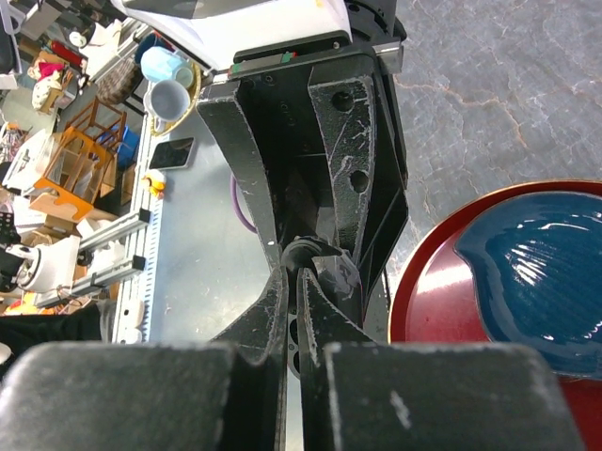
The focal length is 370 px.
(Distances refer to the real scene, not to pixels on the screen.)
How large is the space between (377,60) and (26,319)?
3.815 feet

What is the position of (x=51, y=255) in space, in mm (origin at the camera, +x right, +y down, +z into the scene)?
(-581, 67, 853)

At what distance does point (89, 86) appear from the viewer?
3.82 metres

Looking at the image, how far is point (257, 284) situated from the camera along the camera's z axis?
1.853ft

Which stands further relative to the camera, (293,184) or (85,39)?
(85,39)

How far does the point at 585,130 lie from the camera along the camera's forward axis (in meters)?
0.37

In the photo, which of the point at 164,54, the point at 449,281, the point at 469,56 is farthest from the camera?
the point at 164,54

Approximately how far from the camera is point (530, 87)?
1.375ft

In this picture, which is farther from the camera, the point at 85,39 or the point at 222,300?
the point at 85,39

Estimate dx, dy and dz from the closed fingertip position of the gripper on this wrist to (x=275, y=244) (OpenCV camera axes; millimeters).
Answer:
(-9, -12, 21)

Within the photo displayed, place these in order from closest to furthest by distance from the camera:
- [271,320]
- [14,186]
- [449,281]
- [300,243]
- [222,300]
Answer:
[271,320] → [300,243] → [449,281] → [222,300] → [14,186]

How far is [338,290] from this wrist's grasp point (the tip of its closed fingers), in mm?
19

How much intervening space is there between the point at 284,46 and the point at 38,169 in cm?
255.0

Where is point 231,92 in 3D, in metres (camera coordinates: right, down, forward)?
(-0.026, -0.052, 0.142)

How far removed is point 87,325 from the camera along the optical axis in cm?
93.9

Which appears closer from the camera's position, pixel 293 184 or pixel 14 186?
pixel 293 184

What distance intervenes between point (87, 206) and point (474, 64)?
2441 mm

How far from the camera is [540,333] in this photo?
320mm

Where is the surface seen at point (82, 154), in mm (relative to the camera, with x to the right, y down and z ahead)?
(-1469, -487, 2468)

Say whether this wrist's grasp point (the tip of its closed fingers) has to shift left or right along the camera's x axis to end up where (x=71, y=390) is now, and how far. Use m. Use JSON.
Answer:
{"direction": "left", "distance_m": 0.018}

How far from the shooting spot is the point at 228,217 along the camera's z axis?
0.65m

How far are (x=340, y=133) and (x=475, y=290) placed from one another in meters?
0.29

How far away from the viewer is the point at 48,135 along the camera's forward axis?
7.568 feet

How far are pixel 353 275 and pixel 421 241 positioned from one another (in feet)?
0.93

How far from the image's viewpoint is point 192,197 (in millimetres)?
732

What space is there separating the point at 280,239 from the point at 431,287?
0.951 ft

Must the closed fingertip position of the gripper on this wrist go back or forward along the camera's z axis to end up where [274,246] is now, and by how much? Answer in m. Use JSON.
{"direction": "forward", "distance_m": 0.022}
